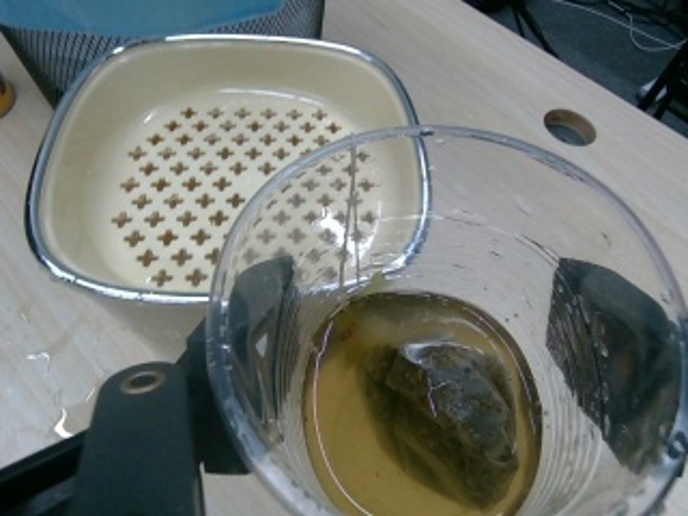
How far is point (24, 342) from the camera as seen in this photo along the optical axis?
269 mm

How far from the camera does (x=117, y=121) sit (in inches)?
8.54

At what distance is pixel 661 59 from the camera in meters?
1.677

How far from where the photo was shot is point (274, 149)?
0.732 ft

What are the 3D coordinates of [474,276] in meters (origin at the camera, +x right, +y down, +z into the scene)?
(0.043, 0.006, 0.151)

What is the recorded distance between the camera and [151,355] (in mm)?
269

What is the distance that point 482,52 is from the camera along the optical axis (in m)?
0.463

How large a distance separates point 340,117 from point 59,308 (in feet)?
0.641

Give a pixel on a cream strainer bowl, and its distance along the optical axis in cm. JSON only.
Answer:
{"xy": [218, 162], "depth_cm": 21.6}

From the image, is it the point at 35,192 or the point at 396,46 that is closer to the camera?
the point at 35,192

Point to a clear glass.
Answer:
(443, 323)

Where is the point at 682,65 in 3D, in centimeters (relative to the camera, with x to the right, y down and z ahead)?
(69.5, -39.5, 89.7)

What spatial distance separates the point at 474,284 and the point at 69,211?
5.86 inches

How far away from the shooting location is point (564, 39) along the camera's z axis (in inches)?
66.65

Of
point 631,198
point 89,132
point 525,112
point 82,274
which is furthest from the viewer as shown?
point 525,112

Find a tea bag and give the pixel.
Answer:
(454, 413)

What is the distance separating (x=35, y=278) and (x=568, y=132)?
0.426 m

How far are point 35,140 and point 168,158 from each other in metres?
0.197

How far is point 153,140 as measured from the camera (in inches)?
8.83

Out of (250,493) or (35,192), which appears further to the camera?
(250,493)
